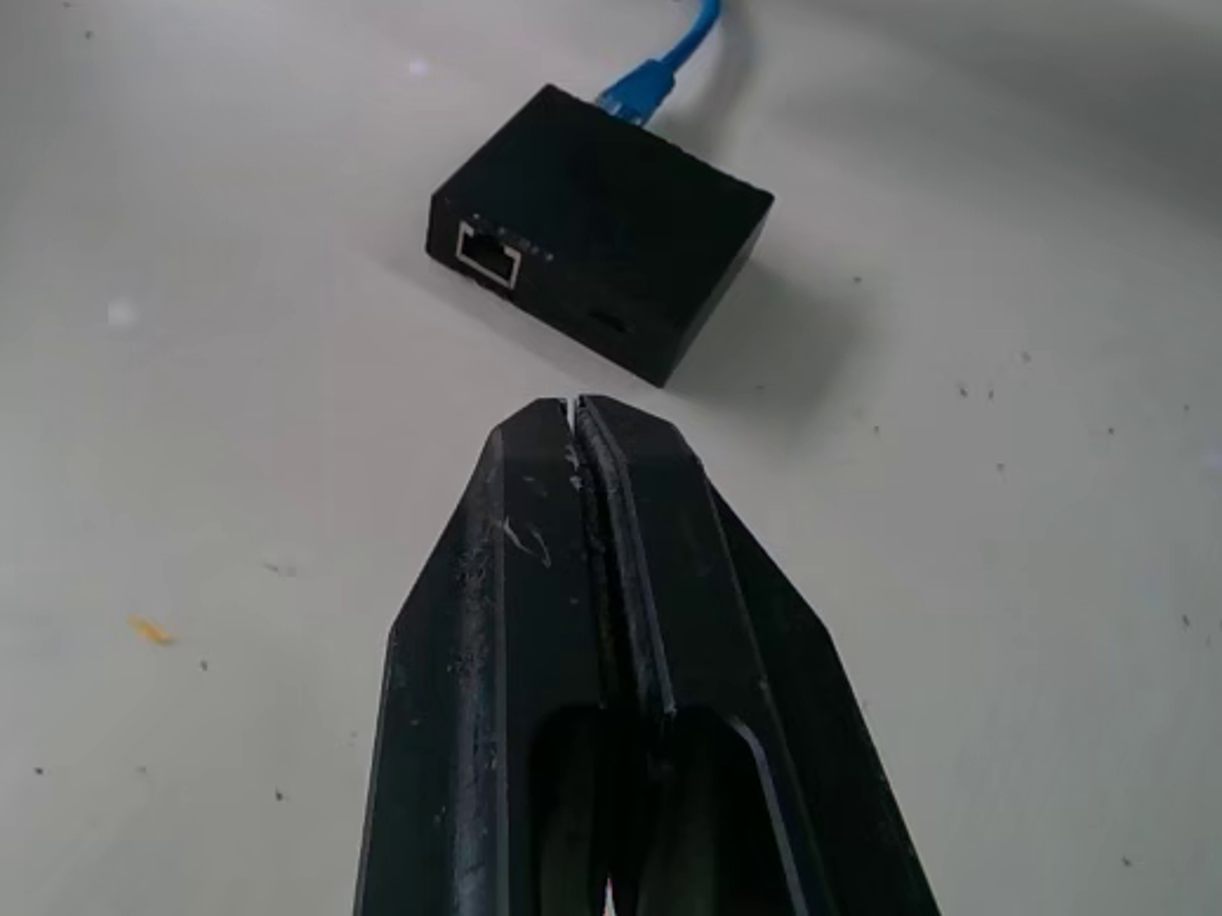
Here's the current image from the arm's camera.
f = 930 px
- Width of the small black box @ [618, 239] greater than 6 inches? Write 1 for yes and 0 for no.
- 0
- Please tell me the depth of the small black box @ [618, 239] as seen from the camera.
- 18.1 centimetres
